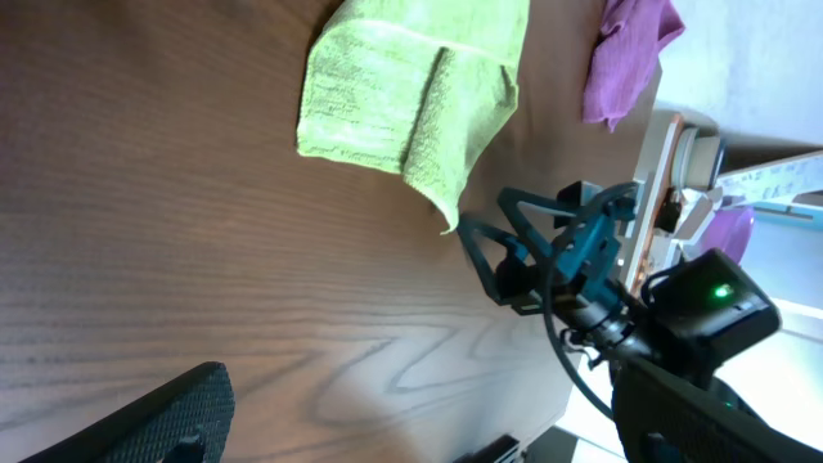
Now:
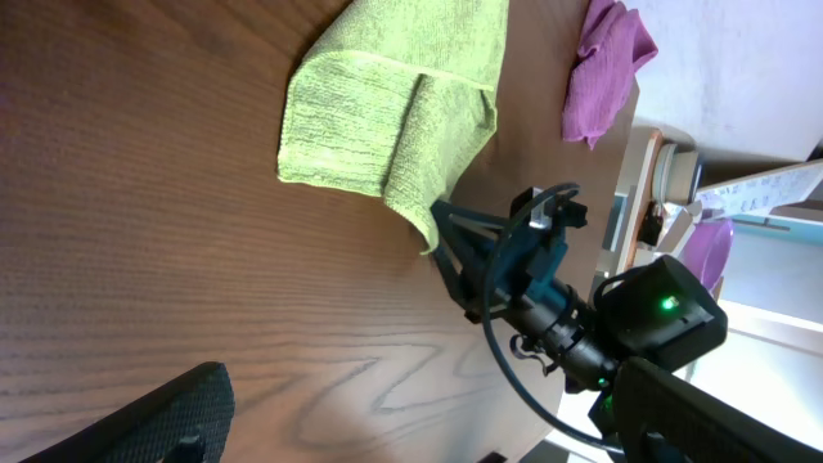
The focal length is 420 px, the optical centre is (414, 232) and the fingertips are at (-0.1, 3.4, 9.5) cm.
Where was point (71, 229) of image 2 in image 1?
[92, 198]
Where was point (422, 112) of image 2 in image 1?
[443, 87]
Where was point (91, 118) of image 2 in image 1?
[112, 85]
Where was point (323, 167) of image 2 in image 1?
[343, 142]
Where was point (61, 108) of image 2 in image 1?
[81, 74]
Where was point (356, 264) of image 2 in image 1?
[375, 242]
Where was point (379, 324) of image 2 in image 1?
[397, 304]
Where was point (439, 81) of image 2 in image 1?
[460, 55]
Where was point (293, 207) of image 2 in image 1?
[313, 182]
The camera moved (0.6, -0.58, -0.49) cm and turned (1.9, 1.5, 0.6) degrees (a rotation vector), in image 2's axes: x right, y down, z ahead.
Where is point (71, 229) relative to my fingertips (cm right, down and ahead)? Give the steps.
Same point in image 1: (92, 198)
Lens distortion: small
Without the rotation = (92, 198) rotated by (-1.9, -1.5, -0.6) degrees = (75, 215)
Shift in y = 215 - 229 = -14 px
Pixels from centre = 215 - 232 = -17 px
Depth = (focal length * move down - pixels from centre * move ahead) / shift = (420 * (-0.58) - (-17) * (-0.49)) / (-14) = (-243.6 - 8.33) / (-14) = -251.93 / (-14) = 18.0 cm
Right of the camera ≈ -14.9 cm
Down from the camera ≈ -0.1 cm
From the fingertips = (right, down, depth) - fingertips = (-14.9, -0.1, 18.0) - (-0.1, 3.4, 9.5) = (-14.8, -3.5, 8.5) cm
Would the fingertips close on that exact spot? no
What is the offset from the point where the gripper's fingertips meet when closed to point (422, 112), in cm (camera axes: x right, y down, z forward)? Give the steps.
Same point in image 1: (443, 87)
Lens distortion: small
Without the rotation = (443, 87) rotated by (-1.9, -1.5, -0.6) degrees = (430, 102)
Shift in y = 102 - 112 = -10 px
Pixels from centre = 102 - 232 = -130 px
Depth = (focal length * move down - pixels from centre * move ahead) / shift = (420 * (-0.58) - (-130) * (-0.49)) / (-10) = (-243.6 - 63.7) / (-10) = -307.3 / (-10) = 30.7 cm
Right of the camera = (x - centre x) * depth / focal length = (422 - 414) * 30.7 / 420 = 0.6 cm
Down from the camera = (y - centre y) * depth / focal length = (112 - 232) * 30.7 / 420 = -8.8 cm
From the fingertips = (right, down, depth) - fingertips = (0.6, -8.8, 30.7) - (-0.1, 3.4, 9.5) = (0.7, -12.2, 21.2) cm
Would the fingertips close on that exact spot? no
